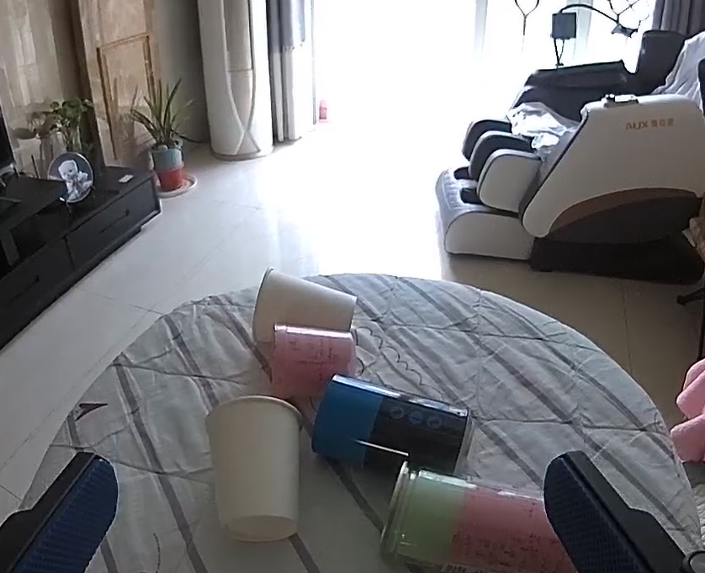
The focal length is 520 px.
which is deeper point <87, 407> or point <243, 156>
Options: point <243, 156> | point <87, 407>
point <243, 156>
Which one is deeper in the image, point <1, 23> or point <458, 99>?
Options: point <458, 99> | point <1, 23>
point <458, 99>
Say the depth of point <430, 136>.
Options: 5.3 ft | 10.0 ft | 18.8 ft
10.0 ft
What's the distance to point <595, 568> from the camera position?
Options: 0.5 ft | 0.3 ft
0.3 ft
